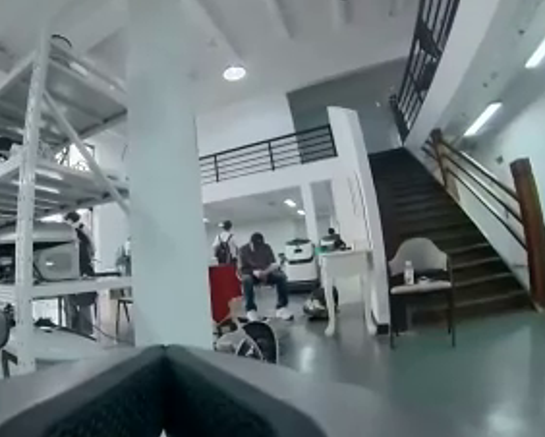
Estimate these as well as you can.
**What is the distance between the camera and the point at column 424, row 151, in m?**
4.87 m

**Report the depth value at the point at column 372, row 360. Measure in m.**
1.89 m

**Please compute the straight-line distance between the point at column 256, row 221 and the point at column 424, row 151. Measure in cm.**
371 cm

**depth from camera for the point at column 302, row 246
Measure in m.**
5.38 m

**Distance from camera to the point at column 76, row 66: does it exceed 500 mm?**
Yes

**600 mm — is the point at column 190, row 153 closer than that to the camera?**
No

